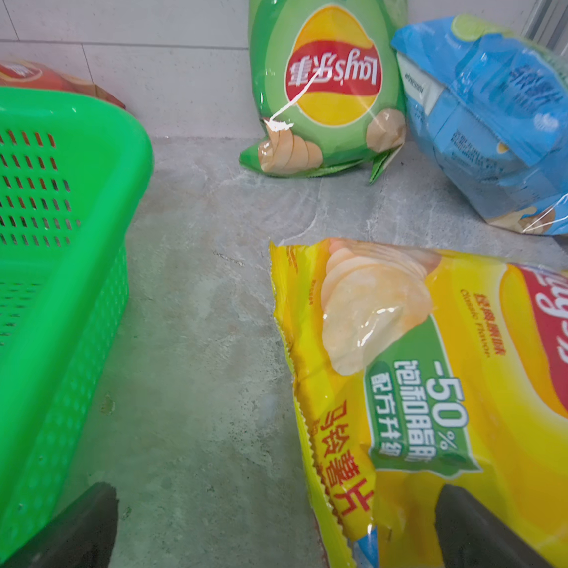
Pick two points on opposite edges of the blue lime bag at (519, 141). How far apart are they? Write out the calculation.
Real size ≈ 15.1 cm
Opposite edges: (495, 25), (538, 233)
Size in pixels = √((538 − 495)² + (233 − 25)²) = 212 px
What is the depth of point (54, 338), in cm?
9.5
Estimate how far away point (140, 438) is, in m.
0.173
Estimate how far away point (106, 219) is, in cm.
12.8
